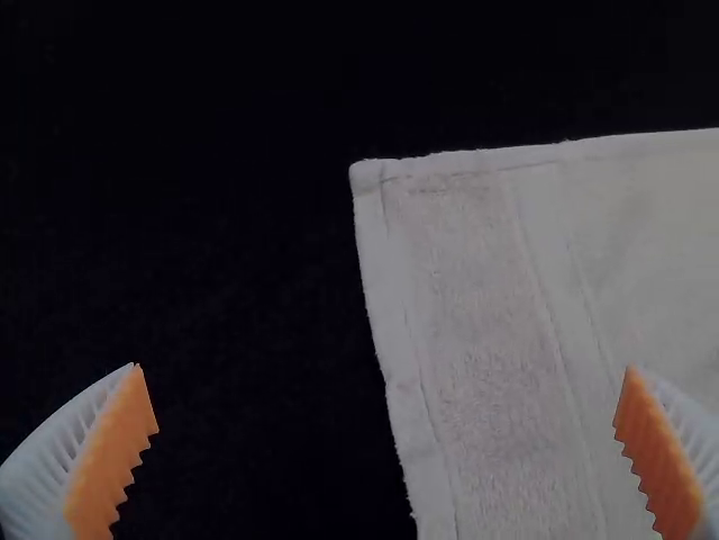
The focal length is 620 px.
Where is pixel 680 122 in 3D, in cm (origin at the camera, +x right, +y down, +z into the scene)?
(15.3, -8.5, 28.7)

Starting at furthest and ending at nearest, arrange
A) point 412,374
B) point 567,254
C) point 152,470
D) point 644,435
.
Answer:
point 567,254
point 412,374
point 152,470
point 644,435

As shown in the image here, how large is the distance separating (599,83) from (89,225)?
0.832 feet

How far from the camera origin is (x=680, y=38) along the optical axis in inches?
12.83

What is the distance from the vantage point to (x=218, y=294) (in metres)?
0.218

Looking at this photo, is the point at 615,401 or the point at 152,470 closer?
the point at 152,470

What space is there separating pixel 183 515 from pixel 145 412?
0.084 metres

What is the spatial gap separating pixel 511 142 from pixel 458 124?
0.081 feet

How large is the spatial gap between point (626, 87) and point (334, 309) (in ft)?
0.650

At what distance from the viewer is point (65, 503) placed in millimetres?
81

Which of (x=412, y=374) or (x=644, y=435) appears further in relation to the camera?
(x=412, y=374)

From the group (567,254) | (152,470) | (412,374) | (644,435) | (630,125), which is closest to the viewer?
(644,435)

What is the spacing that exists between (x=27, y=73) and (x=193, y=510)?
24.1cm

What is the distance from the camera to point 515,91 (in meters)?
0.279

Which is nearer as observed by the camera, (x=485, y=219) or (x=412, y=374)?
(x=412, y=374)

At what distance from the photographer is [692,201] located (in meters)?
0.261

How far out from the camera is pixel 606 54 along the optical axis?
0.304 metres

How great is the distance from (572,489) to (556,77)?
19.9 cm

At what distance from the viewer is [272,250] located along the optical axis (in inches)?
8.97

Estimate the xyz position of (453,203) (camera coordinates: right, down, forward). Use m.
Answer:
(0.024, -0.031, 0.246)

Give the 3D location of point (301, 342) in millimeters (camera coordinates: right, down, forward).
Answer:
(-31, 21, 214)

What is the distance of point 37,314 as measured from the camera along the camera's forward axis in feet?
0.669

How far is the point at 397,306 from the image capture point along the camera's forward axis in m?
0.222
